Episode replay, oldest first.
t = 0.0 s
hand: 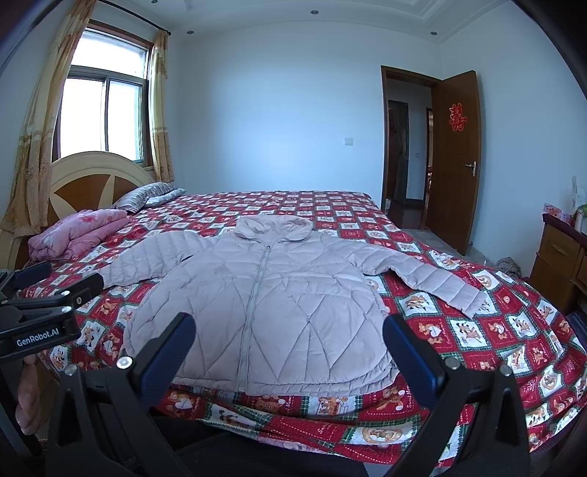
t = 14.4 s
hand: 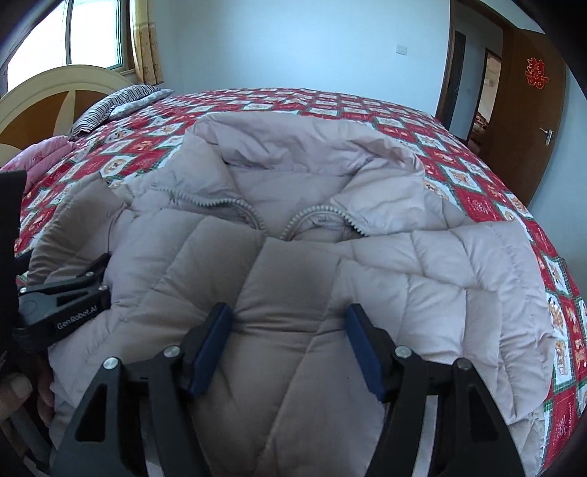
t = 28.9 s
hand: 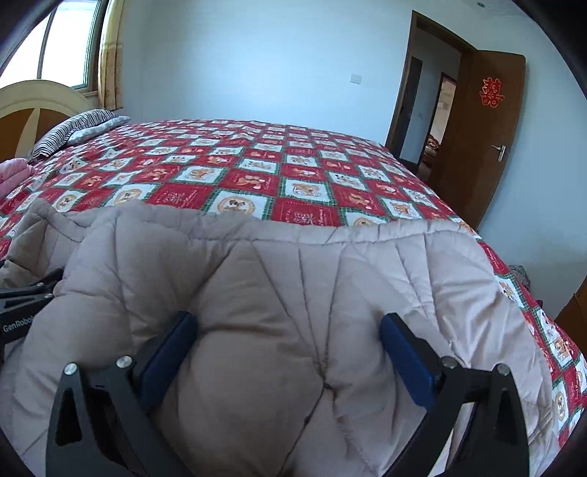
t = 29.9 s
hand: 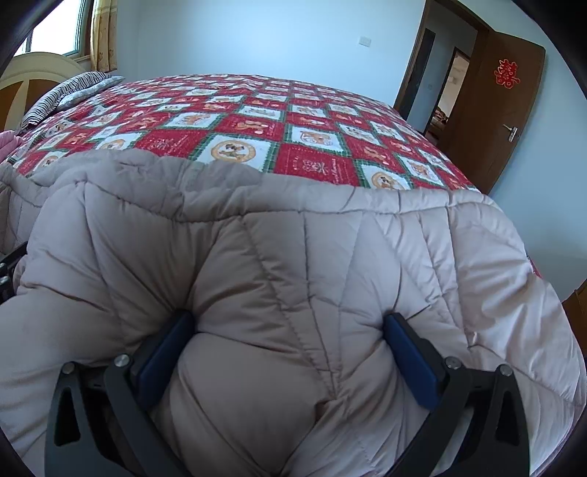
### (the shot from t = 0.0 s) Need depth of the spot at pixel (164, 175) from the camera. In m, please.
About 1.94m.

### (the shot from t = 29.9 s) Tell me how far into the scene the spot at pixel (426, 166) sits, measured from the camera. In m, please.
About 0.33m.

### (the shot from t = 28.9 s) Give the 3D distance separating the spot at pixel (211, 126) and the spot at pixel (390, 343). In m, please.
About 0.99m.

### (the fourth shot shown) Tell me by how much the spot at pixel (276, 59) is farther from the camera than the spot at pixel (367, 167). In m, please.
About 1.04m.

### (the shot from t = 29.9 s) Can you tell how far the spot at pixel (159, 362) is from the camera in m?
About 0.06m.

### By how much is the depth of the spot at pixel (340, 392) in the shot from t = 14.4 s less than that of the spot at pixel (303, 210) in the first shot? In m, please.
1.04m.

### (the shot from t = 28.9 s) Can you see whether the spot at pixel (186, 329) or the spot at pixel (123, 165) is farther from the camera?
The spot at pixel (123, 165).

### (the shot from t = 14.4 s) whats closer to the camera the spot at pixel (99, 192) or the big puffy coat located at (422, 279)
The big puffy coat located at (422, 279).

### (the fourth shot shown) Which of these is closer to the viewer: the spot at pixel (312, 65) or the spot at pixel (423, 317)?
The spot at pixel (423, 317).

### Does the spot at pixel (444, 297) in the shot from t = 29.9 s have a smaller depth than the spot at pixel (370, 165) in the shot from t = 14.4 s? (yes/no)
Yes.

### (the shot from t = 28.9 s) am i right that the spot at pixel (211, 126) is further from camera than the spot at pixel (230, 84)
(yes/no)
No.

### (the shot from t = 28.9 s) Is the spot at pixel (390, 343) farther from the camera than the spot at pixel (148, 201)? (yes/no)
No.

